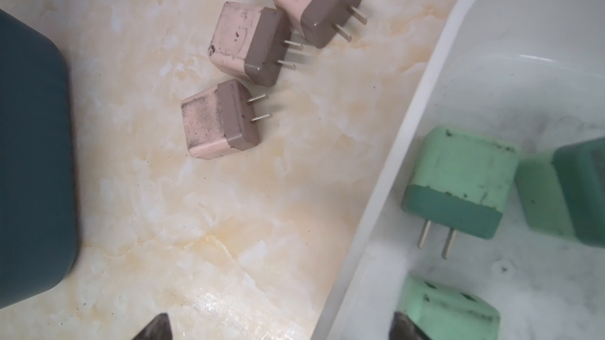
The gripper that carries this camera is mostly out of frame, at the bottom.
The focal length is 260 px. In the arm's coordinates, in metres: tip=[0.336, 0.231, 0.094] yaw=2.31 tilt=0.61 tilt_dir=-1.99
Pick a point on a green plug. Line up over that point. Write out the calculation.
Green plug: at (461, 183)
Going straight down, the gripper lands at: (317, 282)
Offset right in the image ≈ 0.077 m
Offset up in the image ≈ 0.057 m
Image right, in the arm's axes = (cos(yaw), sin(yaw)) = (cos(2.31), sin(2.31)) = (-0.674, 0.739)
Image up, in the arm's axes = (-sin(yaw), cos(yaw)) = (-0.739, -0.674)
Move = offset right * image right + offset up * image up = 0.077 * (-0.674, 0.739) + 0.057 * (-0.739, -0.674) = (-0.094, 0.018) m
New position = tip + move = (0.336, 0.231) + (-0.094, 0.018) = (0.242, 0.249) m
Distance to move = sqrt((-0.094)^2 + 0.018^2) = 0.096 m
Lined up before the move (within 0.02 m)? 0.096 >= 0.02, so no
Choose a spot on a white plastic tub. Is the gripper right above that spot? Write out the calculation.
White plastic tub: at (540, 74)
Going straight down, the gripper lands at: (317, 282)
Offset right in the image ≈ 0.128 m
Offset up in the image ≈ 0.117 m
Image right, in the arm's axes = (cos(yaw), sin(yaw)) = (cos(2.31), sin(2.31)) = (-0.674, 0.739)
Image up, in the arm's axes = (-sin(yaw), cos(yaw)) = (-0.739, -0.674)
Move = offset right * image right + offset up * image up = 0.128 * (-0.674, 0.739) + 0.117 * (-0.739, -0.674) = (-0.173, 0.016) m
New position = tip + move = (0.336, 0.231) + (-0.173, 0.016) = (0.163, 0.247) m
Distance to move = sqrt((-0.173)^2 + 0.016^2) = 0.174 m
Lined up (within 0.02 m)? 0.174 >= 0.02, so no
